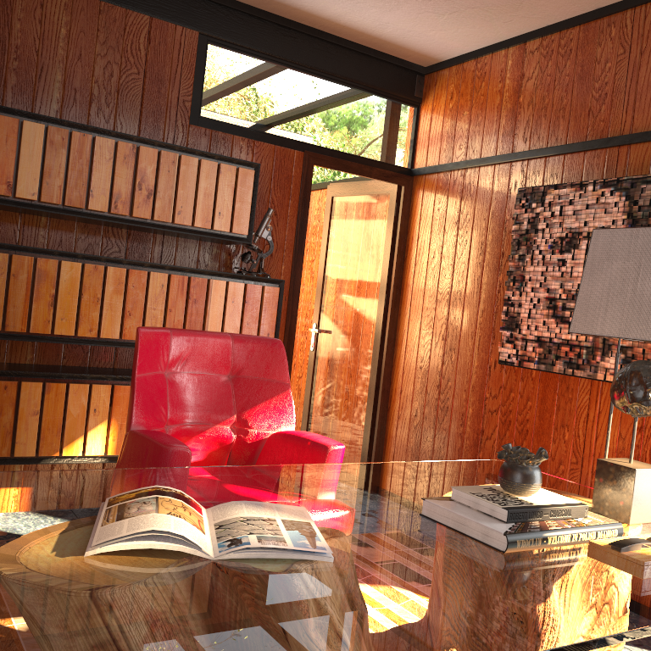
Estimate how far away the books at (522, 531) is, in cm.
172.5
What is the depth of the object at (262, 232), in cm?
375.4
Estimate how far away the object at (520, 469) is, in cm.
175.7
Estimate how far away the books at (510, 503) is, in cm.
174.1
